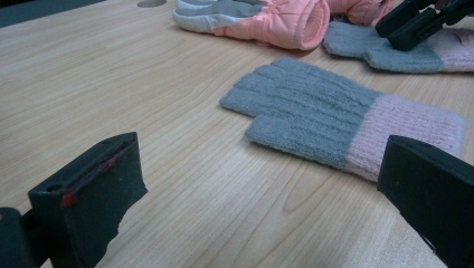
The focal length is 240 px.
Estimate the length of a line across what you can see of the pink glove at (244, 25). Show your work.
Physical size ≈ 18.2 cm
Opposite edges: (178, 25), (326, 25)
Size in the image = 326 − 178 = 148 px
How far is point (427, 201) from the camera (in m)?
0.07
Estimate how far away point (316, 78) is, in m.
0.21
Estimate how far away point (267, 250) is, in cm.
11.8
